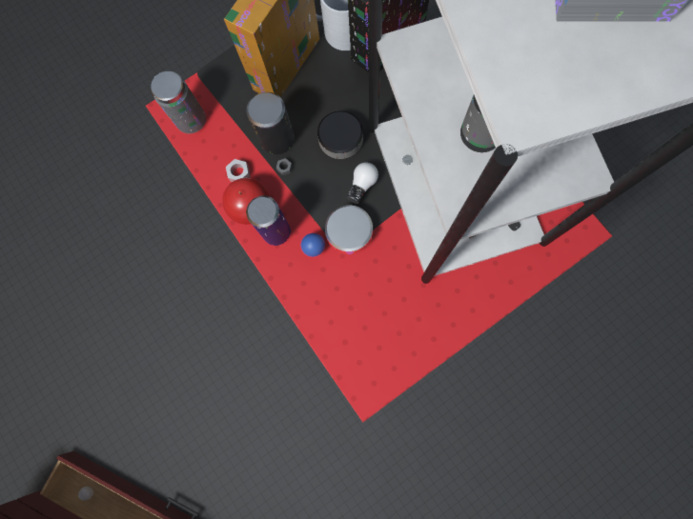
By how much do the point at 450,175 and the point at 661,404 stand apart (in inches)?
59.17

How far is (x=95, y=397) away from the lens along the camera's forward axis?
179.1cm

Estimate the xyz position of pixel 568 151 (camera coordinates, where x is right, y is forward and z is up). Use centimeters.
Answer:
(28.7, 66.4, 13.9)

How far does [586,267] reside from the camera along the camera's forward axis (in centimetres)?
181.2

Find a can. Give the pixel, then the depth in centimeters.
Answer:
(349, 229), 90.9 centimeters

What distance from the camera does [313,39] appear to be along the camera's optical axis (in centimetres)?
100.2

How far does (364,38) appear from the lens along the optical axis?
2.993ft

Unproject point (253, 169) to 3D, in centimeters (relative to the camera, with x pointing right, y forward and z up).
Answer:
(-17.7, 97.9, 17.0)

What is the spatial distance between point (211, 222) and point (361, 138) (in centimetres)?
109.5

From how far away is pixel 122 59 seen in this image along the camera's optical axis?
206.0 centimetres

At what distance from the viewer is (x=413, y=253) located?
932mm

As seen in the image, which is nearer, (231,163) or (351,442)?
(231,163)

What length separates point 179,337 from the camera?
182.2cm

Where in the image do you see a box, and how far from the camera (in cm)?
(275, 27), 84.4 cm

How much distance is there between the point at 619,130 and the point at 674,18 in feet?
5.622

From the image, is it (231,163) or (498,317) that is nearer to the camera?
(498,317)

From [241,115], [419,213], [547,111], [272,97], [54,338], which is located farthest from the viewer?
[54,338]

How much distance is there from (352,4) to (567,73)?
558mm

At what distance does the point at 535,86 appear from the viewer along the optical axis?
395 mm
